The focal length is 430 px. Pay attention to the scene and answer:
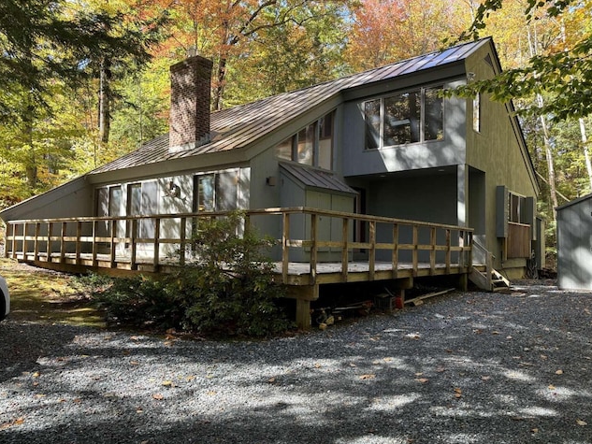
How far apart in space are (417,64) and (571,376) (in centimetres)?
977

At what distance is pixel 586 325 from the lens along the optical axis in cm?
657

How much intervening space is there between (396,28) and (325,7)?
422 cm

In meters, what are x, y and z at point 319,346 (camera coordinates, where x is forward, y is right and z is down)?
(5.42, 0.30, 1.58)

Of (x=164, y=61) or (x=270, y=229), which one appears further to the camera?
(x=164, y=61)

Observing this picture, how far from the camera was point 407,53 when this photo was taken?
941 inches

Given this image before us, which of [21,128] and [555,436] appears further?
[21,128]

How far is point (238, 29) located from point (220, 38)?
1.12 m

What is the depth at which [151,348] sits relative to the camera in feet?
17.3

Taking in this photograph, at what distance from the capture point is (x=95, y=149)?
16929 mm

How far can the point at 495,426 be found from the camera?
3101 mm

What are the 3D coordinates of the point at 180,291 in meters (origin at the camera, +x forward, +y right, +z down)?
(6.28, -1.69, 1.02)

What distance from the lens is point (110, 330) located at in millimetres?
6255

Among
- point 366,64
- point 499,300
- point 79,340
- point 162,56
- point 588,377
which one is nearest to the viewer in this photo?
point 588,377

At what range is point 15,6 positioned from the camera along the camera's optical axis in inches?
247

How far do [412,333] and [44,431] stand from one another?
470 cm

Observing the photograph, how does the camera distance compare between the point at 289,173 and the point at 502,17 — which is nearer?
the point at 289,173

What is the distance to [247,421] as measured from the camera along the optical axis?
10.5ft

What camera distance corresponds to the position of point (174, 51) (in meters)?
20.3

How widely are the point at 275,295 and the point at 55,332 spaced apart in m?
3.16

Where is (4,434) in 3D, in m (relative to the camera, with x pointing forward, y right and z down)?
(2.94, -2.01, 1.46)

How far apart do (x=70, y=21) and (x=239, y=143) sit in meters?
3.86

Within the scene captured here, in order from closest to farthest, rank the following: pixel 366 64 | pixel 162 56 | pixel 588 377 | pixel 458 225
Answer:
pixel 588 377
pixel 458 225
pixel 162 56
pixel 366 64
